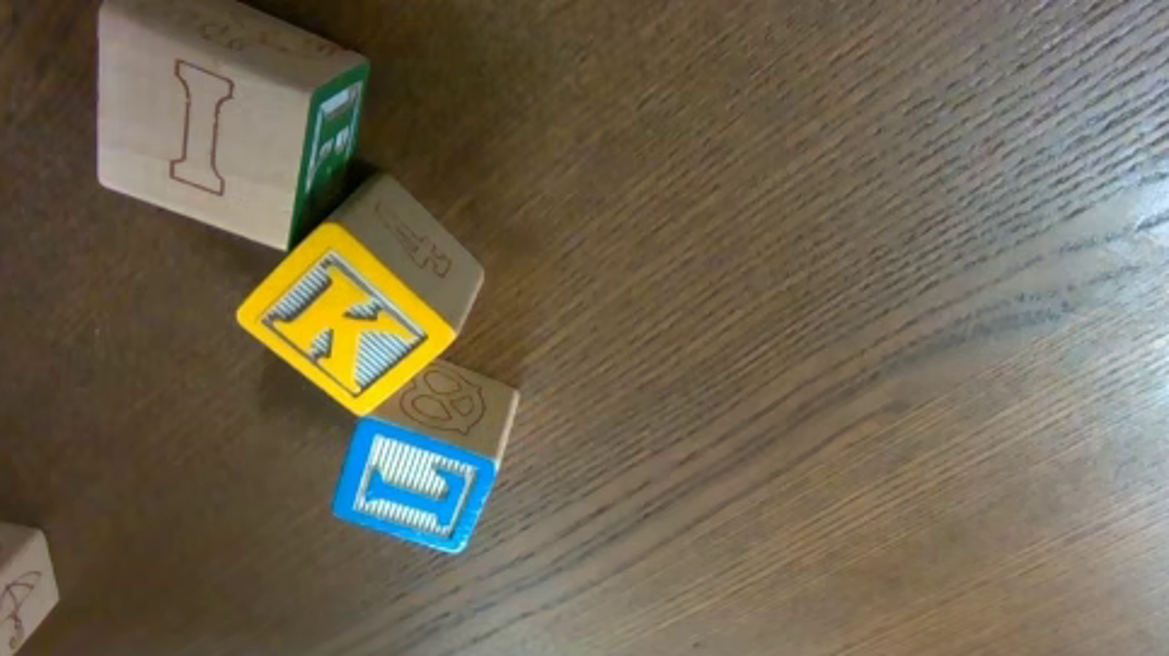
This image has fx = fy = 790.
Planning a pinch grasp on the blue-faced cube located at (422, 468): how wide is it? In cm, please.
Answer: 2.9 centimeters.
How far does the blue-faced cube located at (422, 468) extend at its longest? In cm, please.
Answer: 4.1 centimeters.
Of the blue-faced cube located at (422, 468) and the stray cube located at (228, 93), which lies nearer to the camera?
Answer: The stray cube.
